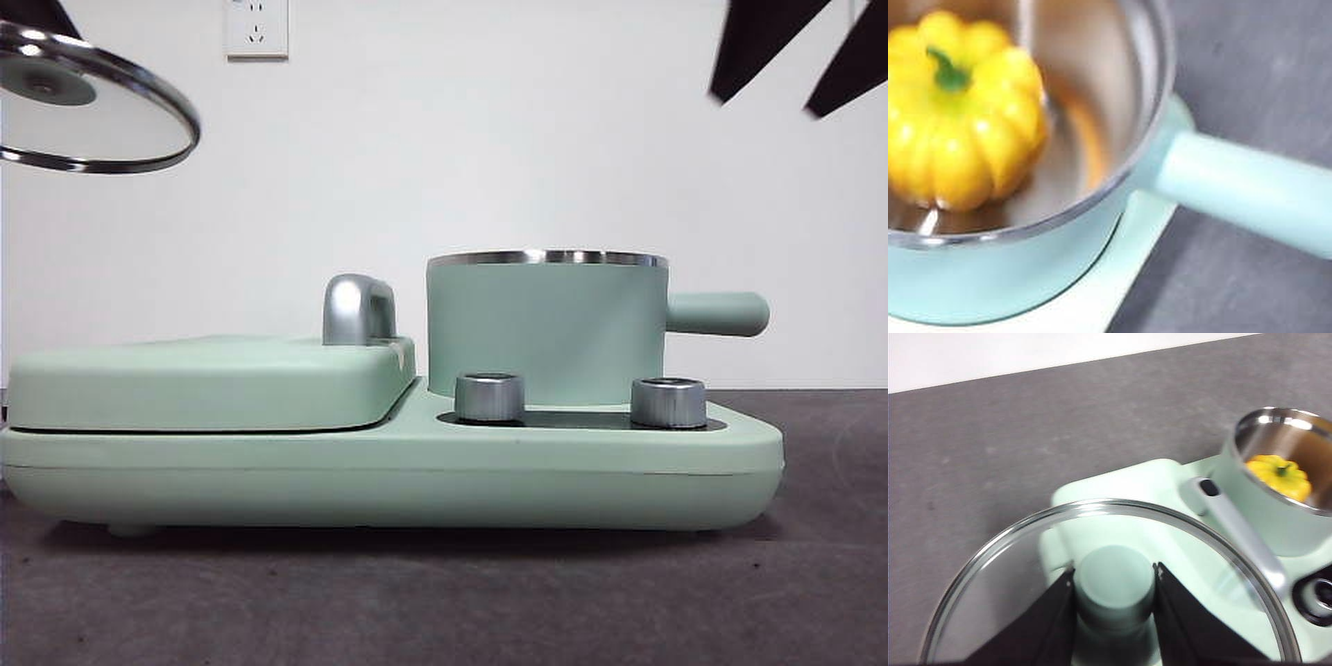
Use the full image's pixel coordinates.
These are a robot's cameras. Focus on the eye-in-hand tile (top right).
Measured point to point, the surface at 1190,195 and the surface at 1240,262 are 12.3 cm apart.
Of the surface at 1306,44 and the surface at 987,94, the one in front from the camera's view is the surface at 987,94.
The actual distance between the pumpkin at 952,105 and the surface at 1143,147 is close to 8.5 cm.
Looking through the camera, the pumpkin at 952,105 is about 26.9 cm away.
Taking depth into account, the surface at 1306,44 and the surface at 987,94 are 25.6 cm apart.
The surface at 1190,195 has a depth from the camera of 26.3 cm.
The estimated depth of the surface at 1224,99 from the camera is 42.9 cm.
